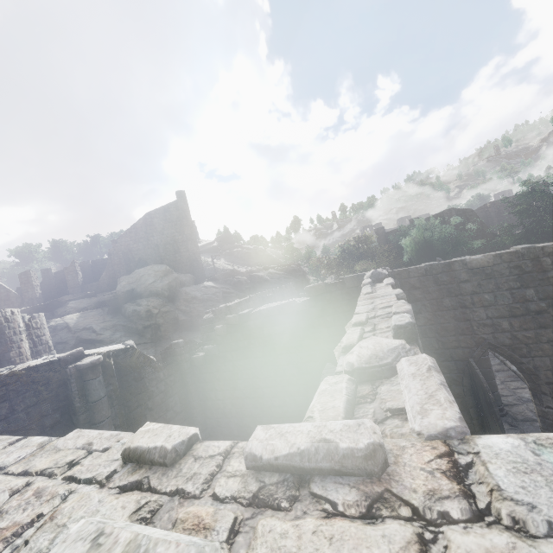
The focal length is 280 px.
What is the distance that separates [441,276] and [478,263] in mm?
1037

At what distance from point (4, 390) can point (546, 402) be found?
49.2 feet

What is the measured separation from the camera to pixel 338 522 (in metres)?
0.87

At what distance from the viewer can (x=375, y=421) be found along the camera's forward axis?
1316mm

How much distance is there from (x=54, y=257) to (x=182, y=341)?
88.5 meters

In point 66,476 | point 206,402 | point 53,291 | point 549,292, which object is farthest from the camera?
point 53,291

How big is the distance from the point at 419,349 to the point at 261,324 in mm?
9507

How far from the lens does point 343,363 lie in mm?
2006

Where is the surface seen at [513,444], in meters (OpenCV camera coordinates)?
(0.83, 0.59, 0.97)

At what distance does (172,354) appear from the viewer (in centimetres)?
1291

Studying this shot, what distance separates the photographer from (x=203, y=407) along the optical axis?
42.2ft

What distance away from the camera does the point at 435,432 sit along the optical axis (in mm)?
1098

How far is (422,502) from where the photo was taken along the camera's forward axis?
33.8 inches

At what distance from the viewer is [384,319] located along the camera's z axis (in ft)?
10.4

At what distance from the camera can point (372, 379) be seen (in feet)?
5.70

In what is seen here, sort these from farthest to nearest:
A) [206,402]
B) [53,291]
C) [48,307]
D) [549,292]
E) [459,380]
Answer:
1. [53,291]
2. [48,307]
3. [206,402]
4. [459,380]
5. [549,292]

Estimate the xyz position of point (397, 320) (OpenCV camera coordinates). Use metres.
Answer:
(1.05, 0.38, 2.38)

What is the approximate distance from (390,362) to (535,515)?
109cm

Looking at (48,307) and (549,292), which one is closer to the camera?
(549,292)

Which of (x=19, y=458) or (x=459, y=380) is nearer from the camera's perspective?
(x=19, y=458)

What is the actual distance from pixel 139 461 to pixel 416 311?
376 inches

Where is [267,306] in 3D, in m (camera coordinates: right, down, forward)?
(-0.38, 1.24, 11.54)
